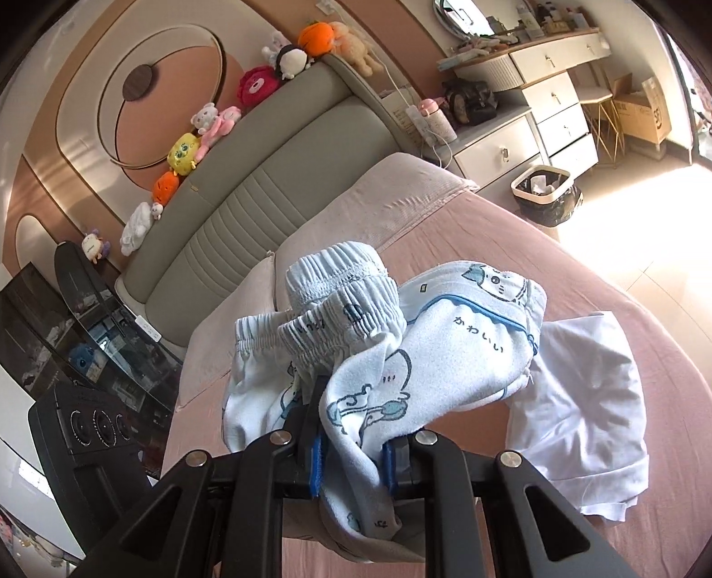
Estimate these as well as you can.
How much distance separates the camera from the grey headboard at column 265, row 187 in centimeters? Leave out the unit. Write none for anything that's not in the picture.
97.6
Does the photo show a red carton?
no
